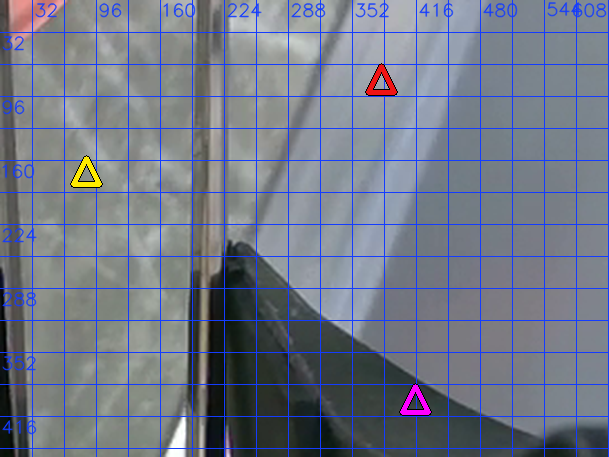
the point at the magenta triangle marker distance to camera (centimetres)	9
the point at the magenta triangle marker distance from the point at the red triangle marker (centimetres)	40
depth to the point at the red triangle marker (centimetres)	47
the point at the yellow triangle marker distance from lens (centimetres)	36
